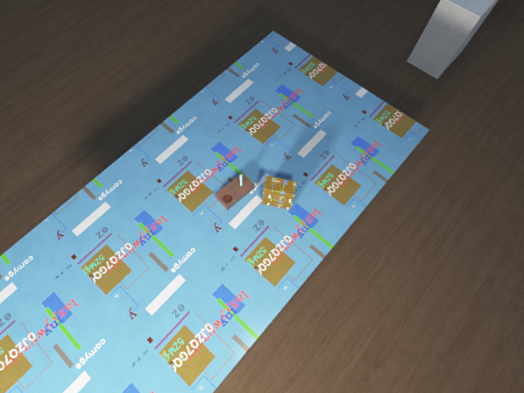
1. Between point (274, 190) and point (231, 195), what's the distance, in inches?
6
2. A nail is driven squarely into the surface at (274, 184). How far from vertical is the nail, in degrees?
0
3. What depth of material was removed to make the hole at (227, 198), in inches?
1
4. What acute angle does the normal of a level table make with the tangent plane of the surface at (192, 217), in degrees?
90
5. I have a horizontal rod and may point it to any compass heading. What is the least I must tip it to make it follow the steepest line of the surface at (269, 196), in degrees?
90
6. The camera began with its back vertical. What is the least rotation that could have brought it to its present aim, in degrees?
66
